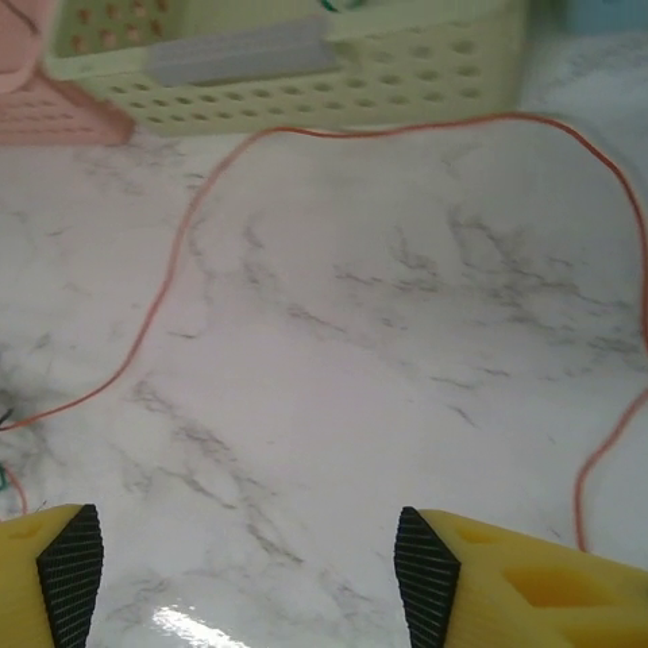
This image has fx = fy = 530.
How far off are the gripper fingertips from the pale green basket near (409, 60), in cm? Return JSON. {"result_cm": 18}
My hand camera: how far up or down to the blue basket near (586, 23) from my aim, in cm? Return JSON. Positive means down. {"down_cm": -9}
The blue basket near (586, 23), left of the hand or right of it? Return JSON. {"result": "right"}
